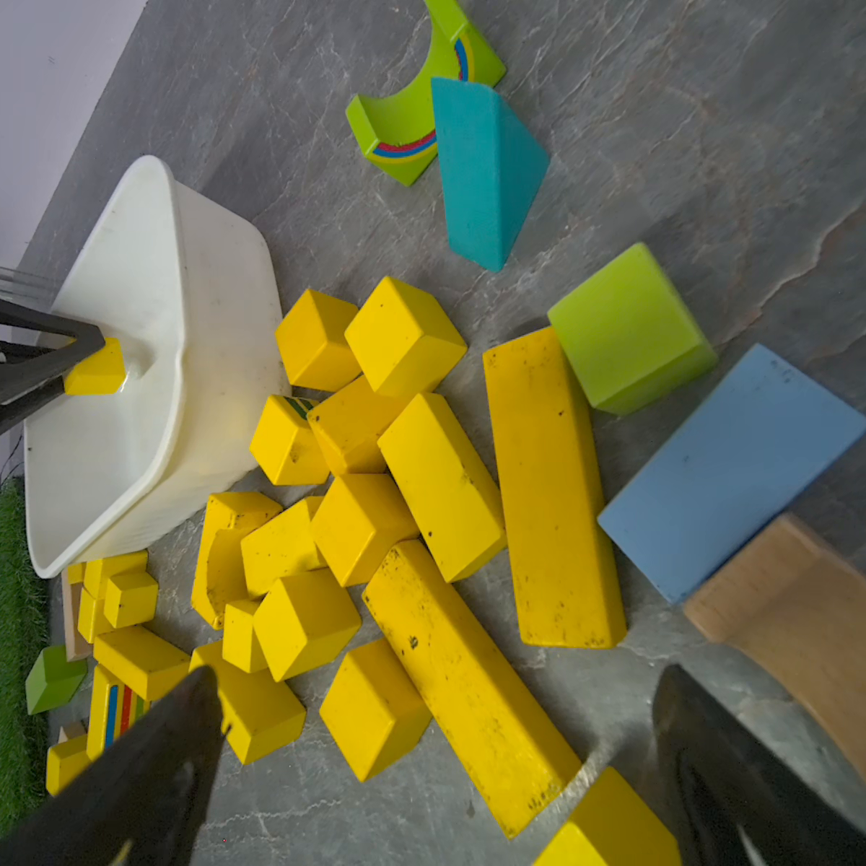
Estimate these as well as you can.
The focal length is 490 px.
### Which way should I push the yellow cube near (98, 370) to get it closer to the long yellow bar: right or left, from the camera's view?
Right

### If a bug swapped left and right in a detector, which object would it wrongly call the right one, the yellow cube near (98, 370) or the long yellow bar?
The yellow cube

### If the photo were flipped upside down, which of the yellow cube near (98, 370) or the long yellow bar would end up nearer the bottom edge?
The yellow cube

